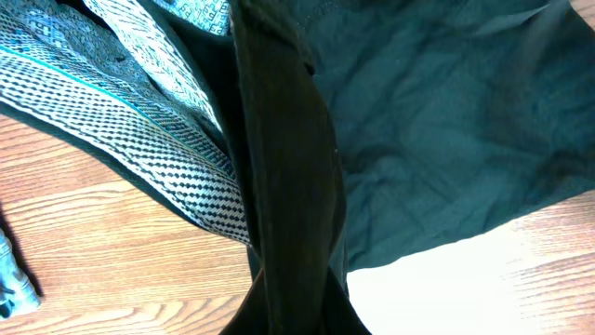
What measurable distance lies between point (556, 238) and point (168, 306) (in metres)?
0.429

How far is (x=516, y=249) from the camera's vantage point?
29.7 centimetres

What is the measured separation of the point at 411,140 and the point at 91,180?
0.330m

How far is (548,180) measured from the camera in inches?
10.20

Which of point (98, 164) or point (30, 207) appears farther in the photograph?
point (30, 207)

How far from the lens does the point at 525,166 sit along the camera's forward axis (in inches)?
10.17

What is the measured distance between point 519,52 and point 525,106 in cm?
4.4

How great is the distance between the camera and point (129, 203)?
0.328 m

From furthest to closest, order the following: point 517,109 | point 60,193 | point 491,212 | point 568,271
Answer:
point 60,193, point 568,271, point 491,212, point 517,109

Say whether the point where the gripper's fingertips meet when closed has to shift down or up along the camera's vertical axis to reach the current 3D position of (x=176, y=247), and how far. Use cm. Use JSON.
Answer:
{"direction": "down", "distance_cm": 5.6}

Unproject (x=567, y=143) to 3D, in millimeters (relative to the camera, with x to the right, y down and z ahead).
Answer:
(229, -21, 254)

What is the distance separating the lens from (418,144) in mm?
260

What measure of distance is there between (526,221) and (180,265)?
365 mm

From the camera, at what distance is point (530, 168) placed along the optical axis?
0.259 m

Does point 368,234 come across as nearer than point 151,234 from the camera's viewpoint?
Yes

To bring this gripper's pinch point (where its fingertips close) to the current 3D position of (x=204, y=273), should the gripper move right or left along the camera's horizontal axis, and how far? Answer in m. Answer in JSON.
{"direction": "left", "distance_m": 0.109}

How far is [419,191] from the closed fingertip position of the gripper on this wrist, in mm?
210

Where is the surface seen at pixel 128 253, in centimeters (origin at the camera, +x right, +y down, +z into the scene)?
(-19.8, 9.9, 34.9)

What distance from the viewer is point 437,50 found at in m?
0.238

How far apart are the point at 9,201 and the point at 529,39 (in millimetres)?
542

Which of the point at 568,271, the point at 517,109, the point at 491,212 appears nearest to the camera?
the point at 517,109

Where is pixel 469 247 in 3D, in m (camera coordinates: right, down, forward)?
(0.172, 0.079, 0.302)

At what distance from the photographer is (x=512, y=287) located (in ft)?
1.017

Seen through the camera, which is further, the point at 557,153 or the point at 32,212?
the point at 32,212

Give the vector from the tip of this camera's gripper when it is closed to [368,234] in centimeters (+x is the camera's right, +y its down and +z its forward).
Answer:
(6.8, 2.9, 19.5)

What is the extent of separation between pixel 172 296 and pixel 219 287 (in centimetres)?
6.4

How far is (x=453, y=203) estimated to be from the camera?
274 millimetres
